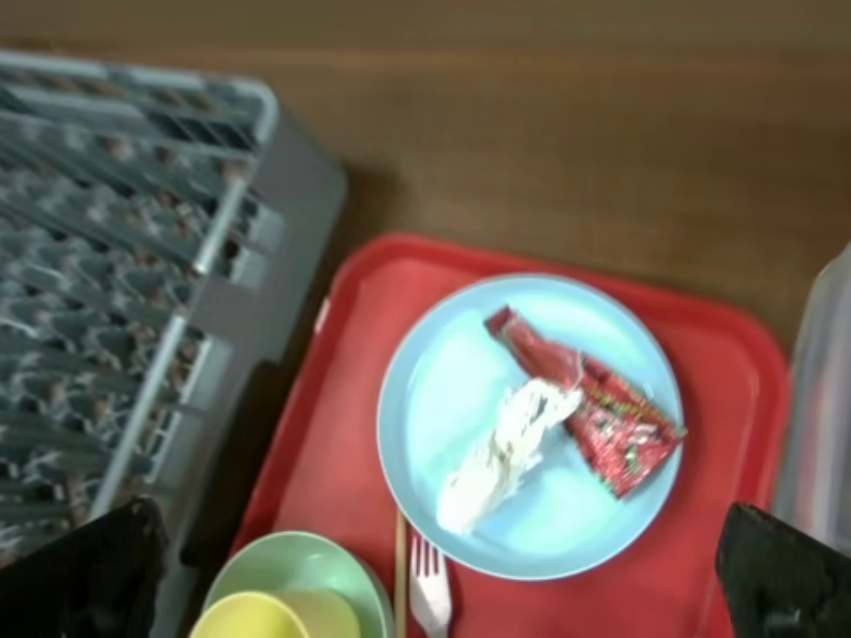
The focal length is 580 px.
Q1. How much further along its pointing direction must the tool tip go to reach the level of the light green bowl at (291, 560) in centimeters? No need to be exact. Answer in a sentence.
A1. Only counting the approach direction, the light green bowl is forward of the fingertip plane by 19 centimeters.

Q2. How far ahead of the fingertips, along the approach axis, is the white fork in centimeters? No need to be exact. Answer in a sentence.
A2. For the fingertips to be even with the white fork, the arm must advance 19 centimeters.

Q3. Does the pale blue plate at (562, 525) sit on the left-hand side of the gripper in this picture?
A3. No.

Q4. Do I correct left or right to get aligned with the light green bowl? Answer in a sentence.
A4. To bring the tool in line with the light green bowl, nudge it left.

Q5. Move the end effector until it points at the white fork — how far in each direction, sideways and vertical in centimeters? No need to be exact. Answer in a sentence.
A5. For a straight-on approach to the white fork, shift the end effector 1 centimeter left and 21 centimeters down.

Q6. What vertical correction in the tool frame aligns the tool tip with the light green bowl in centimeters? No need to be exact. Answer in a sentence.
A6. In the eye-in-hand camera, the up/down gap between the gripper's aim and the light green bowl is 22 centimeters down.

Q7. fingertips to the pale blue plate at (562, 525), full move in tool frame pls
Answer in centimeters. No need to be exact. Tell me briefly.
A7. Move 7 centimeters right, 18 centimeters down and 19 centimeters forward.

